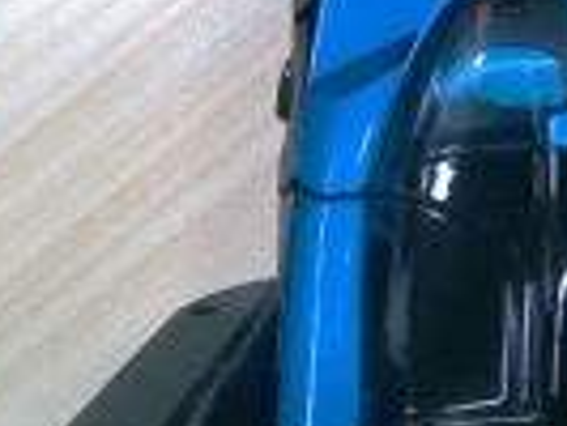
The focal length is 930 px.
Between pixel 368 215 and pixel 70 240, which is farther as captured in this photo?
pixel 70 240

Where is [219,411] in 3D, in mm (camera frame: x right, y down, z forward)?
(-5, 16, 74)

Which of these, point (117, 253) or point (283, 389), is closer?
point (283, 389)

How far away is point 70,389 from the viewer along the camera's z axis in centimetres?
11.8

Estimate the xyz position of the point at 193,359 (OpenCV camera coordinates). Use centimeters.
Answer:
(-0.7, 1.2, 7.8)

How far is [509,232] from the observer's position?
74 millimetres

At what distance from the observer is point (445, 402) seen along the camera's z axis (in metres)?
0.07

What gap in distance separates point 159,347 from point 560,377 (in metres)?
0.03

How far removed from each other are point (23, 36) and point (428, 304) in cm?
9.0

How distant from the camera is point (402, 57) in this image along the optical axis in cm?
8.6

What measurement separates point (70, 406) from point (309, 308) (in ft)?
0.16

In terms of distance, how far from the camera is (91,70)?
13.9cm

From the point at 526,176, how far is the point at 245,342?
28 millimetres

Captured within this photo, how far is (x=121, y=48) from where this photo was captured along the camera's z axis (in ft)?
0.46

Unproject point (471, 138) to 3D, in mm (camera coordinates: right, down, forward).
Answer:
(16, -6, 78)

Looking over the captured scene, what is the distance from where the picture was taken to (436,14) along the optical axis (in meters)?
0.09

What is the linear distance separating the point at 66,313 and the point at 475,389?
66 millimetres

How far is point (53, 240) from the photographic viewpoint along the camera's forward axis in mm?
128

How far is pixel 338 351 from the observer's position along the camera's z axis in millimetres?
78

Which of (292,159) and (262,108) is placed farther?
(262,108)

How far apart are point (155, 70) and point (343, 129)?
0.06m
